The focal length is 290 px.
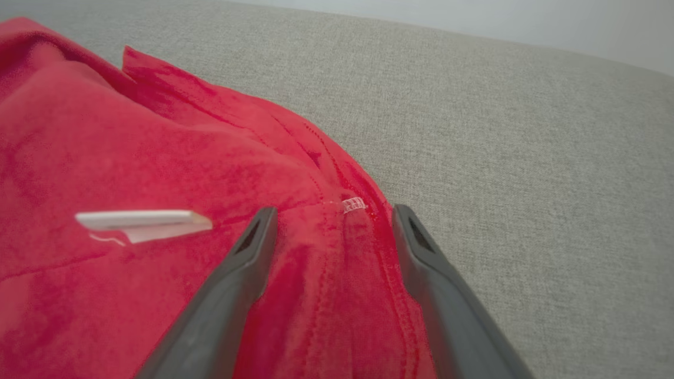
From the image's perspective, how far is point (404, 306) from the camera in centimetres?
10.9

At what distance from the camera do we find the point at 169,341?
0.061 metres

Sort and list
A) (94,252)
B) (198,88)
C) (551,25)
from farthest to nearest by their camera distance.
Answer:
(551,25), (198,88), (94,252)

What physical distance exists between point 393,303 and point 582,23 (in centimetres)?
44.1

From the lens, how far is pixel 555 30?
0.358 m

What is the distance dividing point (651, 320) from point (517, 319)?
66 mm

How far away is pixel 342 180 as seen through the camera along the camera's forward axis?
14.2 cm

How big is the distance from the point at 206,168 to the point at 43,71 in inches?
2.88

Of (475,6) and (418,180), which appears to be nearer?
(418,180)

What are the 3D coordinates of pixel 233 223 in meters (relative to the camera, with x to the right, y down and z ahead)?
(-0.040, 0.013, 0.111)

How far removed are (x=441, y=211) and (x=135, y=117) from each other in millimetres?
140

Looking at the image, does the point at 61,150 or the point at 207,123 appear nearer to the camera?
the point at 61,150

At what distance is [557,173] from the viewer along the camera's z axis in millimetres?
161

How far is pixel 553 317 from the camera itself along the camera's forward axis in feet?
0.385

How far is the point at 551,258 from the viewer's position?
0.432 feet

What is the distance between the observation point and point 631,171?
0.167 m

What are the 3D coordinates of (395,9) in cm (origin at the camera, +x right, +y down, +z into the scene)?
(7.6, -23.3, 38.2)

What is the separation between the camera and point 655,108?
20.9cm

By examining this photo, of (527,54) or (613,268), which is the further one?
(527,54)

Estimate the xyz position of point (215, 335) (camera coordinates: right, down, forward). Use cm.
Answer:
(-2.8, 3.4, 6.5)

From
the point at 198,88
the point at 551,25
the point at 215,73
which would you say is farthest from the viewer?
the point at 551,25

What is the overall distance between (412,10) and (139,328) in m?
0.429

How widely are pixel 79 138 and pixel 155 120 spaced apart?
0.027 metres
